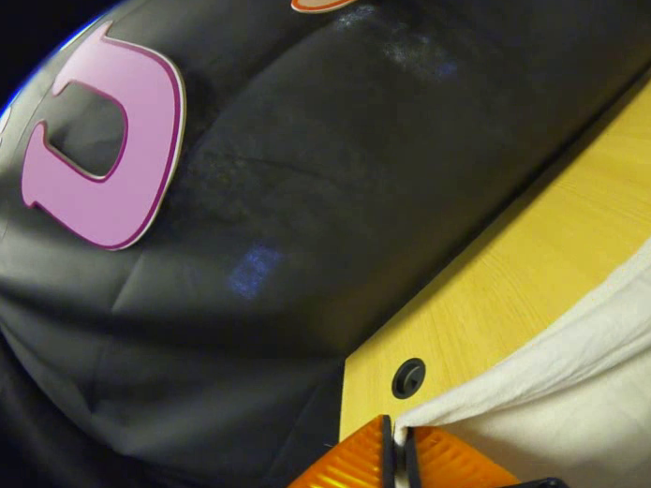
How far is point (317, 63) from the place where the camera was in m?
0.254

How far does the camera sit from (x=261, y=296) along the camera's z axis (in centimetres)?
39.2

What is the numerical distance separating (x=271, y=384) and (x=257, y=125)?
0.437m

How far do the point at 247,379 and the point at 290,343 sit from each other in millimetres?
113

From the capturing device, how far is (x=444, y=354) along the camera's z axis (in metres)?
0.286

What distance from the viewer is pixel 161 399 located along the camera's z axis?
16.71 inches

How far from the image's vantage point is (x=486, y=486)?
0.049 m

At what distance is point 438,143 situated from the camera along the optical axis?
0.301 meters

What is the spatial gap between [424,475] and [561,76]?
0.462 m

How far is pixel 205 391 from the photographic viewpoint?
0.432 m

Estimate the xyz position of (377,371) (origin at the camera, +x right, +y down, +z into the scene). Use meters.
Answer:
(0.067, 0.205, 0.387)

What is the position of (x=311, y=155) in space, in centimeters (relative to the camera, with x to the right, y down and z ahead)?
(-1.8, -10.6, 30.5)

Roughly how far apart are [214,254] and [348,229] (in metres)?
0.170

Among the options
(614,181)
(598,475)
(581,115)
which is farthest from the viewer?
(581,115)

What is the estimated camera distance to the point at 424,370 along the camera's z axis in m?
0.297

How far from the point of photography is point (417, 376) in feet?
0.986

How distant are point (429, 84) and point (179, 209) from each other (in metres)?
0.313

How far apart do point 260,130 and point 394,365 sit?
1.175 ft

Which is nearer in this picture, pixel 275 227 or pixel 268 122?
pixel 268 122

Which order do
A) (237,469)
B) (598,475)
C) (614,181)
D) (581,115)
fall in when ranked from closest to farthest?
(598,475), (614,181), (581,115), (237,469)

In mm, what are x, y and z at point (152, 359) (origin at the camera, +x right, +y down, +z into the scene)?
(-304, 196, 408)

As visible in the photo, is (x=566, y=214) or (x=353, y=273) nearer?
(x=566, y=214)

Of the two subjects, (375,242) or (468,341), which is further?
(375,242)
